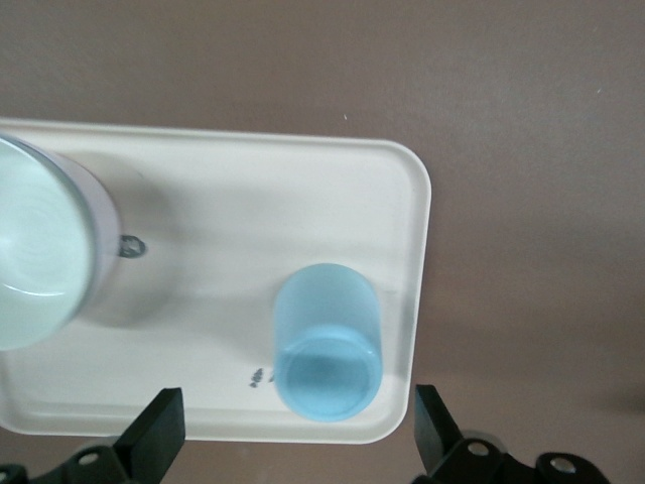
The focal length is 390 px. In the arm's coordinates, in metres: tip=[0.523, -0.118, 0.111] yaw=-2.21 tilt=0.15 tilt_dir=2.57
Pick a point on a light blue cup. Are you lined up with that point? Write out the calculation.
Light blue cup: pixel (328, 313)
Where the gripper would land: (304, 356)
Offset right in the image ≈ 0.013 m
Offset up in the image ≈ 0.013 m
Image right, in the arm's axes = (cos(yaw), sin(yaw)) = (cos(-2.21), sin(-2.21)) = (-0.597, -0.803)
Image up, in the arm's axes = (-sin(yaw), cos(yaw)) = (0.803, -0.597)
Move = offset right × image right + offset up × image up = 0.013 × (-0.597, -0.803) + 0.013 × (0.803, -0.597) = (0.003, -0.018) m
New position = tip + move = (0.523, -0.118) + (0.003, -0.018) = (0.526, -0.136) m
Distance to move = √(0.003² + (-0.018)²) = 0.018 m
Lined up (within 0.02 m)? 0.018 < 0.02, so yes
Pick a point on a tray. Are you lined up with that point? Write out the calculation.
Tray: pixel (232, 211)
Where the gripper would land: (304, 356)
Offset right in the image ≈ -0.049 m
Offset up in the image ≈ 0.062 m
Image right, in the arm's axes = (cos(yaw), sin(yaw)) = (cos(-2.21), sin(-2.21)) = (-0.597, -0.803)
Image up, in the arm's axes = (-sin(yaw), cos(yaw)) = (0.803, -0.597)
Move = offset right × image right + offset up × image up = -0.049 × (-0.597, -0.803) + 0.062 × (0.803, -0.597) = (0.079, 0.002) m
New position = tip + move = (0.523, -0.118) + (0.079, 0.002) = (0.602, -0.116) m
Distance to move = √(0.079² + 0.002²) = 0.079 m
Lined up (within 0.02 m)? 0.079 ≥ 0.02, so no
